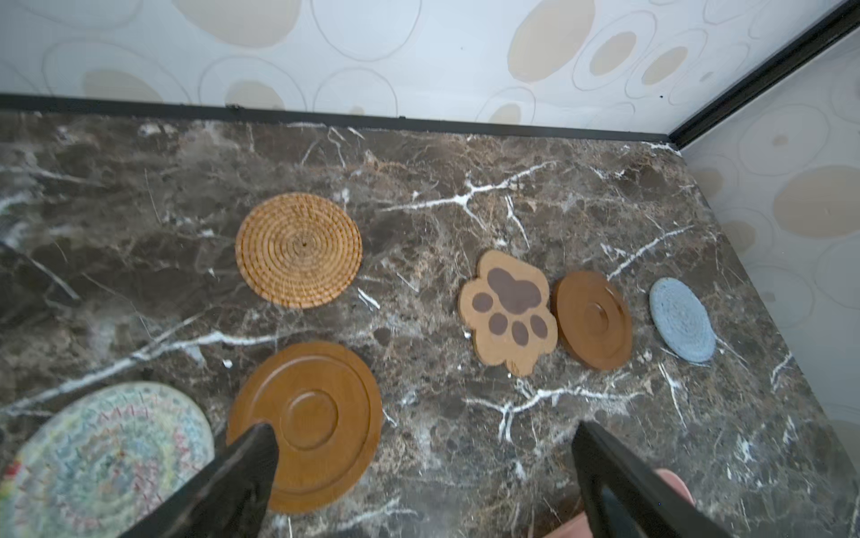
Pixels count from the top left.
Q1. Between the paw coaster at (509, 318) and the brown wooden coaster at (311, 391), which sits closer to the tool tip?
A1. brown wooden coaster

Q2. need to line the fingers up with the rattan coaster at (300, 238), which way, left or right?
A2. left

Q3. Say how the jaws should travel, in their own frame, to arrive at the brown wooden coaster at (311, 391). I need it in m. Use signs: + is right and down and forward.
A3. (-0.088, 0.098, 0.111)

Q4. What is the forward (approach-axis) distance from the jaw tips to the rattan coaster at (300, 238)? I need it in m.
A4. 0.199

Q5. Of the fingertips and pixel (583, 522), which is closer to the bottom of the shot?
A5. pixel (583, 522)

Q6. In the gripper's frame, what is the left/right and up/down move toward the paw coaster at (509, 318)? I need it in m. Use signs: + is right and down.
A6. (0.090, 0.097)

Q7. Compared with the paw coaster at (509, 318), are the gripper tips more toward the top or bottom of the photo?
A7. bottom

